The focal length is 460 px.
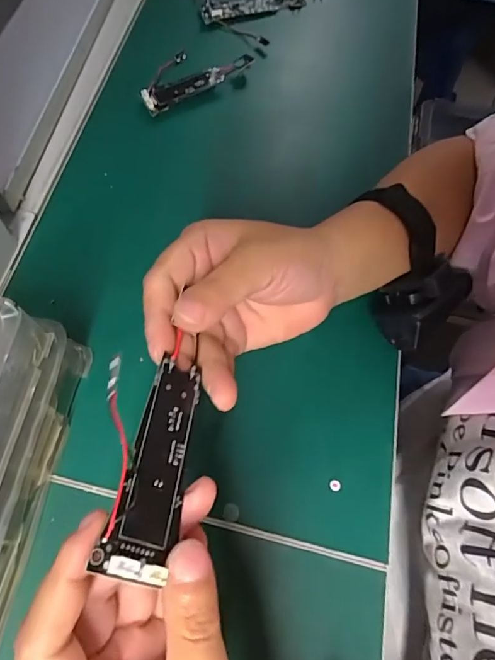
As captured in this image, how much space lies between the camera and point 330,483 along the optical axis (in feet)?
0.993

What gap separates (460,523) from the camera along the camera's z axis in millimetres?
278

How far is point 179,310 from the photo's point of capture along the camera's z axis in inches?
7.57

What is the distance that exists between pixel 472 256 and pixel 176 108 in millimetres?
284

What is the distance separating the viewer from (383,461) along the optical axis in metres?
0.310

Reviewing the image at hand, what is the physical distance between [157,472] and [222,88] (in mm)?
383

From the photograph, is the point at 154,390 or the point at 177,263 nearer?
the point at 154,390

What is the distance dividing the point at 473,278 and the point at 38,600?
12.48 inches

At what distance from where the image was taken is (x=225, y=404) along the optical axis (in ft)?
0.621

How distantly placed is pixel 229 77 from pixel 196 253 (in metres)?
0.303

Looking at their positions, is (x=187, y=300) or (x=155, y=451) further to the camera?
(x=187, y=300)

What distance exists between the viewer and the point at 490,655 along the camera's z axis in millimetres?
241

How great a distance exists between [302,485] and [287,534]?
29 mm

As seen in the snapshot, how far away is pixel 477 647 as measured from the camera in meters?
0.247

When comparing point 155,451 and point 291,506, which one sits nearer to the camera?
point 155,451

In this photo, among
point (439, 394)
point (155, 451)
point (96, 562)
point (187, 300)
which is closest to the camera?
point (96, 562)

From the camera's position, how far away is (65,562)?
0.146m

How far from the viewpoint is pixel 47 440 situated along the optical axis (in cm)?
27.3

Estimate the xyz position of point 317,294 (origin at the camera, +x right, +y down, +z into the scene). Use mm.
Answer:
(35, -19, 240)

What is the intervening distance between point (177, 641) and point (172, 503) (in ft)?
0.133

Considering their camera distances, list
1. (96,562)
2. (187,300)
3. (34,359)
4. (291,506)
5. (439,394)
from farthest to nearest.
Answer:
1. (439,394)
2. (291,506)
3. (34,359)
4. (187,300)
5. (96,562)

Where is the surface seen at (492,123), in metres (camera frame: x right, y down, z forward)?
(0.175, -0.151, 0.340)

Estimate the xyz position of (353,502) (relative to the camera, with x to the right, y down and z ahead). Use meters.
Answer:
(0.063, 0.105, 0.301)
